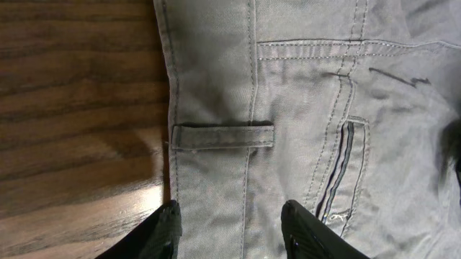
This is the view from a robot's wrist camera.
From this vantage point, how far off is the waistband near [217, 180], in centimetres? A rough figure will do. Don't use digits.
twelve centimetres
